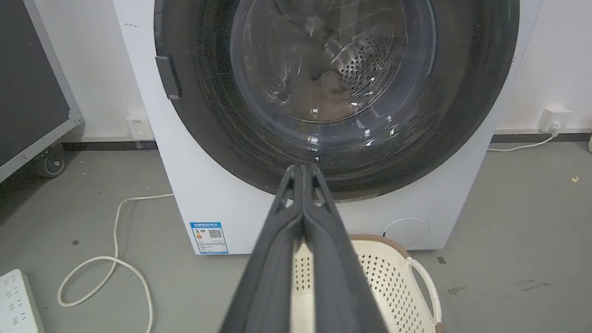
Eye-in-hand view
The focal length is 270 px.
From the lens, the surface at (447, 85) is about 0.373 meters away.
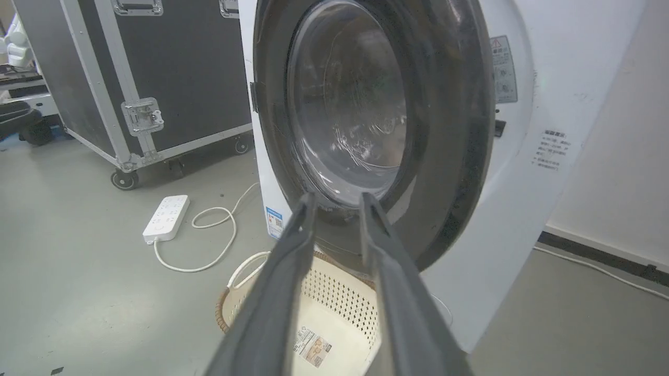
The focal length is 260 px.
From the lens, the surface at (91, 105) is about 0.884 meters away.
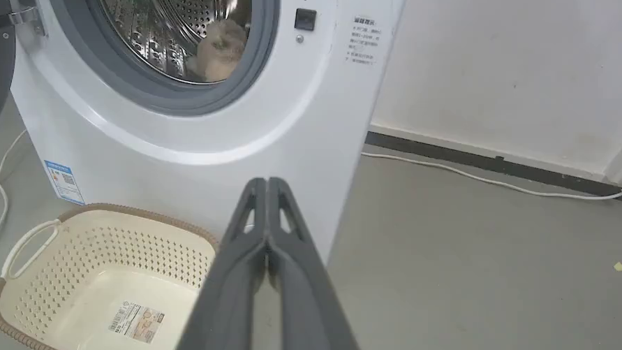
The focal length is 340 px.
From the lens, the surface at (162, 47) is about 0.740 meters away.
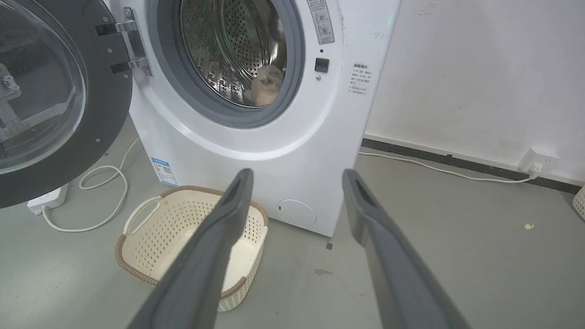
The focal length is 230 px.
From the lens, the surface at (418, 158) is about 0.972 meters away.
